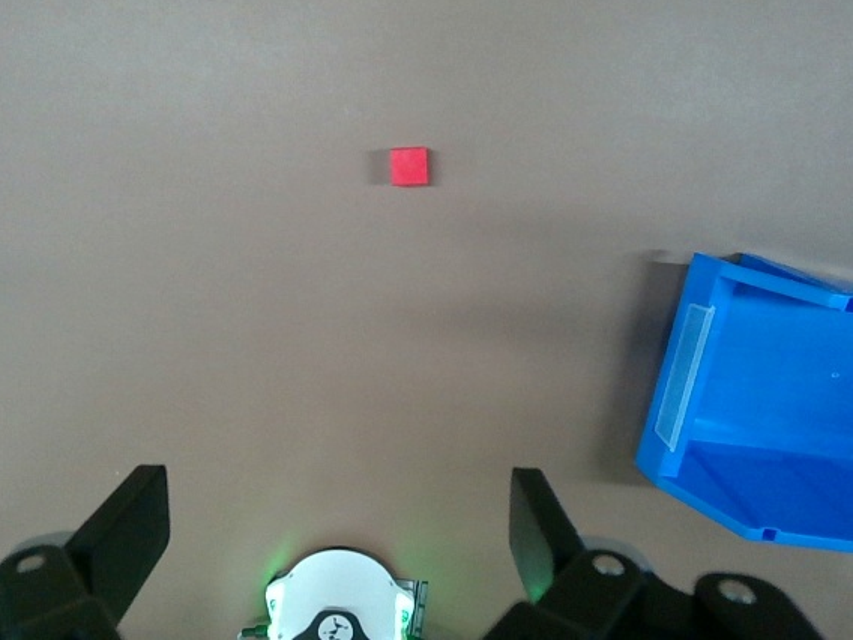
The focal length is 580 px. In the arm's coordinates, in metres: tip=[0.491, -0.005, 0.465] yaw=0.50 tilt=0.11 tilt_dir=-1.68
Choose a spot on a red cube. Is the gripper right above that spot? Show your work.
Red cube: pixel (410, 164)
Where the gripper would land: (394, 268)
Error right in the image ≈ 0.018 m
Error up in the image ≈ 0.105 m
Image right, in the arm's axes = (cos(yaw), sin(yaw)) = (cos(0.50), sin(0.50)) = (0.878, 0.479)
Image up, in the arm's axes = (-sin(yaw), cos(yaw)) = (-0.479, 0.878)
Move = error right × image right + error up × image up = 0.018 × (0.878, 0.479) + 0.105 × (-0.479, 0.878) = (-0.034, 0.101) m
New position = tip + move = (0.491, -0.005) + (-0.034, 0.101) = (0.457, 0.096) m
Length of the move = √((-0.034)² + 0.101²) = 0.107 m
Lined up (within 0.02 m)? 0.107 ≥ 0.02, so no
